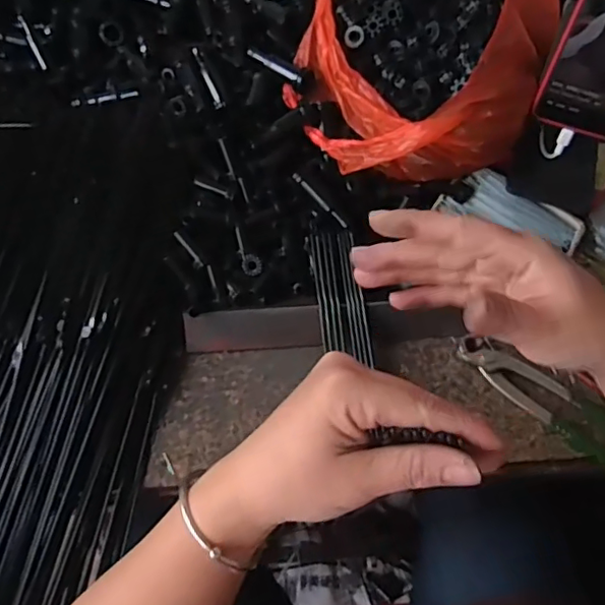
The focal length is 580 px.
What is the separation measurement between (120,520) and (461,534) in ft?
1.19

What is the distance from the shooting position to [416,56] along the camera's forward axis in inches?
19.90

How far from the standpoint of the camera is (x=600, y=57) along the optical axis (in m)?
0.46

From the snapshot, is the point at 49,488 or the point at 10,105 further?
the point at 10,105

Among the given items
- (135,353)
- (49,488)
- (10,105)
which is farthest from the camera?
(10,105)

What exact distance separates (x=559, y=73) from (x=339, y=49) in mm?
192

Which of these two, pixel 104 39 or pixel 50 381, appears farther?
pixel 104 39

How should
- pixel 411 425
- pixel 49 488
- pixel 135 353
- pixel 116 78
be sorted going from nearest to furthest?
pixel 411 425
pixel 49 488
pixel 135 353
pixel 116 78

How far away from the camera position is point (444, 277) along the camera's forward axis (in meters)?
0.31

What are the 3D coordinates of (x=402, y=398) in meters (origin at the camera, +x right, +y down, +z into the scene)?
(0.044, 0.041, 0.254)

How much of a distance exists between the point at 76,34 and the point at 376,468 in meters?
0.56

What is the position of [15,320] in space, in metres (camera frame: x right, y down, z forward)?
(-0.218, 0.013, 0.457)

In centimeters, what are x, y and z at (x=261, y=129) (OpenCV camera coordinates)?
(-3.8, -16.3, 53.9)

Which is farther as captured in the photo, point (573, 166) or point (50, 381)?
point (573, 166)

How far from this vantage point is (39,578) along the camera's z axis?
409 millimetres

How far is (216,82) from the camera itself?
525 mm

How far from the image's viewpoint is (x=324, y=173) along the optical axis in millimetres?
527

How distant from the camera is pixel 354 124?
51.0cm

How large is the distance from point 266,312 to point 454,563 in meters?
0.33

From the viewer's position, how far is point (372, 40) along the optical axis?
51.0cm

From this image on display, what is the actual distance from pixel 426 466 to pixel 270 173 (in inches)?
13.07

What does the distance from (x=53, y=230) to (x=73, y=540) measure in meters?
0.24

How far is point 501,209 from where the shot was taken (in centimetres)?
54.3
